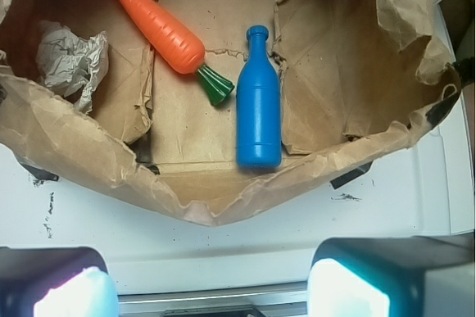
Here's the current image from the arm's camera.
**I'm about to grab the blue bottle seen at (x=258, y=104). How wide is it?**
0.032 meters

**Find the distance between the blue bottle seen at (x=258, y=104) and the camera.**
0.191 meters

